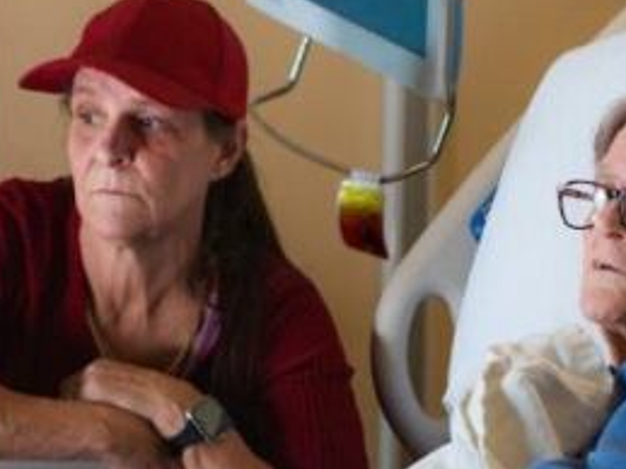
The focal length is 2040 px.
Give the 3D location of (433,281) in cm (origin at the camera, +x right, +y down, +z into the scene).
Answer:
(12, 5, 211)

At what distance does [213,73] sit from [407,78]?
10.2 inches

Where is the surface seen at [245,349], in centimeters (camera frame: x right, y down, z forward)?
(-7, 12, 207)

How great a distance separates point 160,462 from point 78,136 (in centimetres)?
33

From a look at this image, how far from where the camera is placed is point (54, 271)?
211 centimetres

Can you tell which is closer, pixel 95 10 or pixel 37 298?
pixel 37 298

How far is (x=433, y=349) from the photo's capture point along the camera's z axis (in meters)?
2.62

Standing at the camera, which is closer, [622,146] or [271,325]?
[622,146]

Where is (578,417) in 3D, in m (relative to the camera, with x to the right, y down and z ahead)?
(0.19, 0.13, 1.46)

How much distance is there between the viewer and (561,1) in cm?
262

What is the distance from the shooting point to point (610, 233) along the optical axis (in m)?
1.56

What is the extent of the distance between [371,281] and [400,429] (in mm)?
528

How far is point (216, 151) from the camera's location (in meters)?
2.07

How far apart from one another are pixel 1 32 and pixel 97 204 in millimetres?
542

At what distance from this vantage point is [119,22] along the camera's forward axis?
6.51 feet

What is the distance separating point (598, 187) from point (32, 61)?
105 centimetres

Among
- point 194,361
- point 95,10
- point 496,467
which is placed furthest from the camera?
point 95,10

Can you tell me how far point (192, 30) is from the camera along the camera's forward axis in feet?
6.58

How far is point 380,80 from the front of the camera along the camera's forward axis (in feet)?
8.44

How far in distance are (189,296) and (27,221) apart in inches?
7.3

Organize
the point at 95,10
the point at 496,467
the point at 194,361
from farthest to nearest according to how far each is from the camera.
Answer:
the point at 95,10
the point at 194,361
the point at 496,467

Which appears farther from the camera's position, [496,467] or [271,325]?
[271,325]

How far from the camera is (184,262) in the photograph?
2.11 metres
